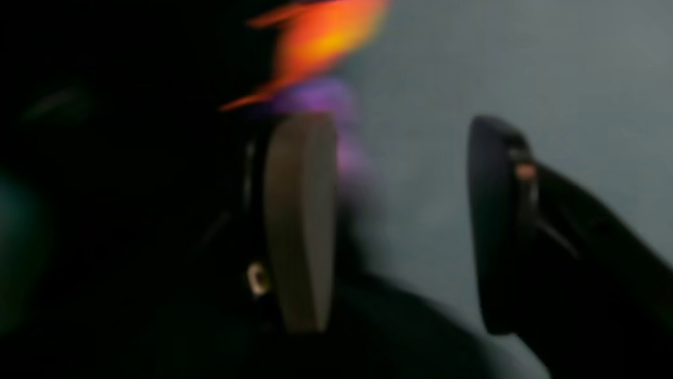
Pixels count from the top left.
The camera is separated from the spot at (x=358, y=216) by 249 millimetres.
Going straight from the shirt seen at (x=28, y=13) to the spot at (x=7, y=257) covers 139 millimetres.
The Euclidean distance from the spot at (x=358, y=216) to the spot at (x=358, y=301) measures 39 millimetres.
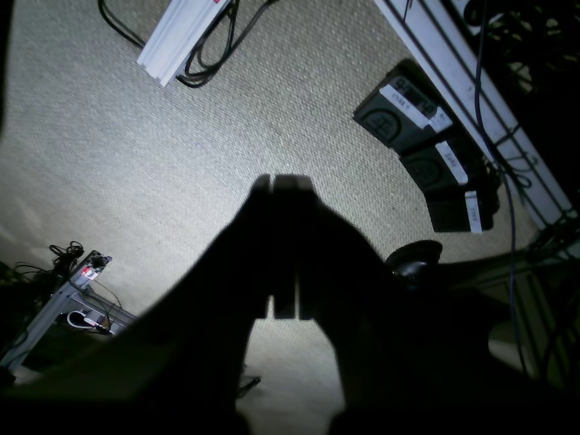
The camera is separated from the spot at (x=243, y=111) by 654 millimetres.
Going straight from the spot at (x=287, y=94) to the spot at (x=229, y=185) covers 270 millimetres.
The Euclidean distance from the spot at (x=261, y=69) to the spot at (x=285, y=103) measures 73 millimetres.
